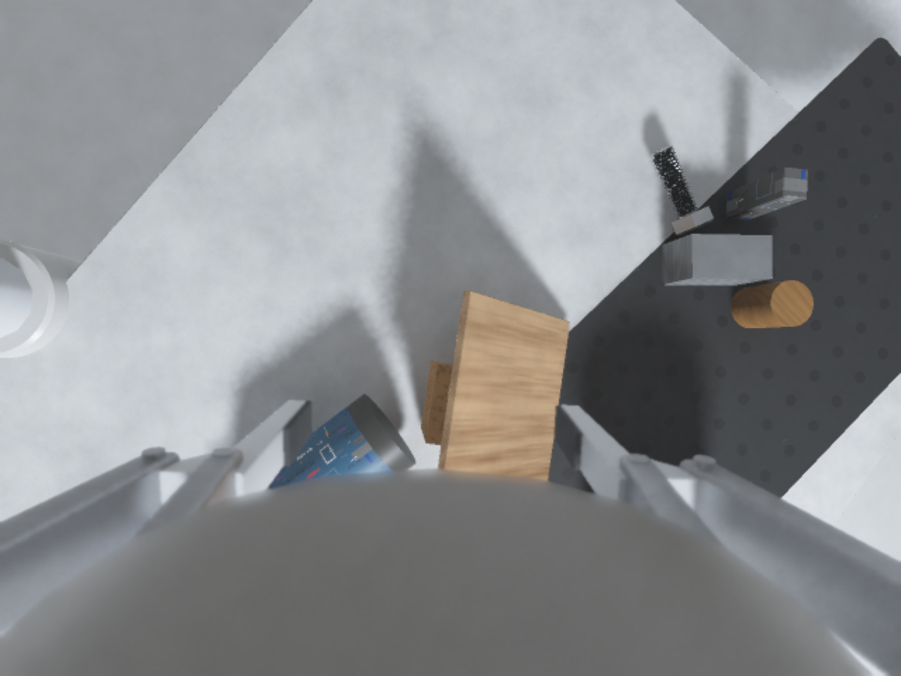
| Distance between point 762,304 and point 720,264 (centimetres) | 5.3 centimetres |
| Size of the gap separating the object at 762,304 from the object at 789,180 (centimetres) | 6.1 centimetres |
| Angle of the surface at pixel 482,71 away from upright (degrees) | 90 degrees |
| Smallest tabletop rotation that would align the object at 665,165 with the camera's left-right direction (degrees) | 66 degrees |
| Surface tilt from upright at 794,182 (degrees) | 90 degrees |
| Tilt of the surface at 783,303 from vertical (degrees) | 90 degrees |
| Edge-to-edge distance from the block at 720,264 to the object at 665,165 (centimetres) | 0.5 centimetres |
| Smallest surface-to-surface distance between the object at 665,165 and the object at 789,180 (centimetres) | 2.4 centimetres |
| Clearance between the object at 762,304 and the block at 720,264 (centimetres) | 0.6 centimetres |
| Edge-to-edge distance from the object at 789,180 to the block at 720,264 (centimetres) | 2.4 centimetres |
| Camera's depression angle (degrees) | 84 degrees |
